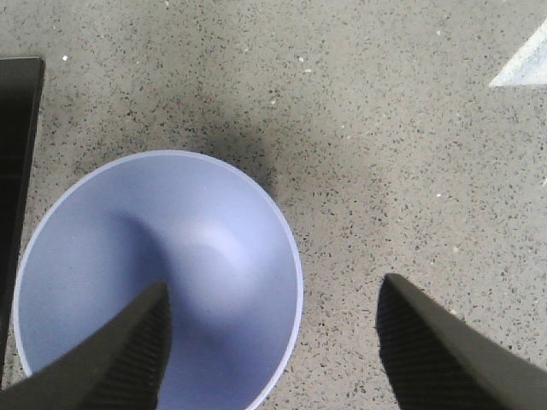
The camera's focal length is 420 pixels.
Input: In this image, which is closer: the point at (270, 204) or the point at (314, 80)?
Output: the point at (270, 204)
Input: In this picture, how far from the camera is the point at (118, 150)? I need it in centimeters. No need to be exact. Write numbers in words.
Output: thirty-one centimetres
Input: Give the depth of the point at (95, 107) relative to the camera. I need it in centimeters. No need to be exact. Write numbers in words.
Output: thirty-two centimetres
